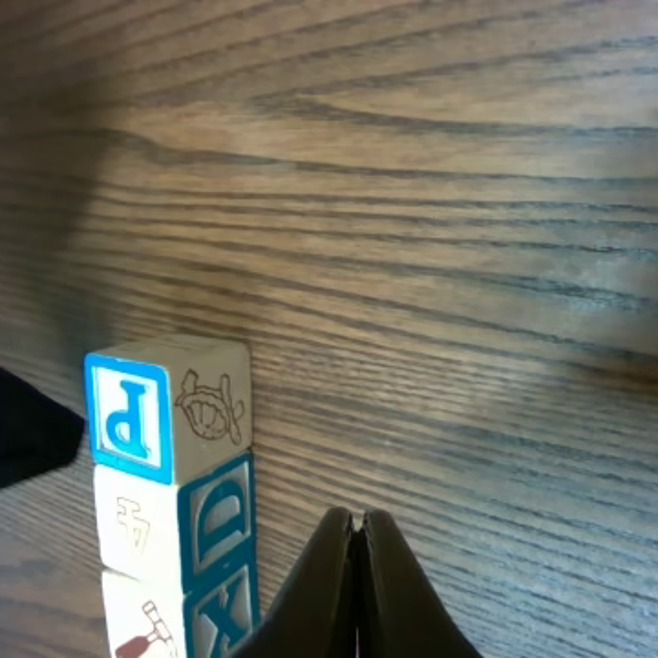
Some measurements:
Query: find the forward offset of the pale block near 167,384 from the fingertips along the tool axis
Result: 47 millimetres
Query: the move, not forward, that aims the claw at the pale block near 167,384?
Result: Left 43 millimetres and up 2 millimetres
